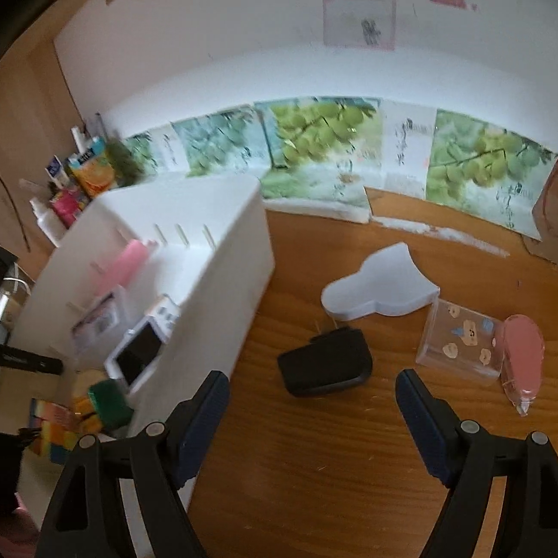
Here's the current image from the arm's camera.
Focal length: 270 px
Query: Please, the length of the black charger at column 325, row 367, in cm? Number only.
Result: 5.9
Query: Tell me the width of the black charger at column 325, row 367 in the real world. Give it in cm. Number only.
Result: 3.8
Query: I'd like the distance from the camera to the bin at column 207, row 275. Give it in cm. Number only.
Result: 13.1
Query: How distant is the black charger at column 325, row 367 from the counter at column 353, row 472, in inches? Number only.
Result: 2.9
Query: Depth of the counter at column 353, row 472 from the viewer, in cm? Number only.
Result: 14.4
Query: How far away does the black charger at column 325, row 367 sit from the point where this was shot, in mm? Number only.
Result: 162
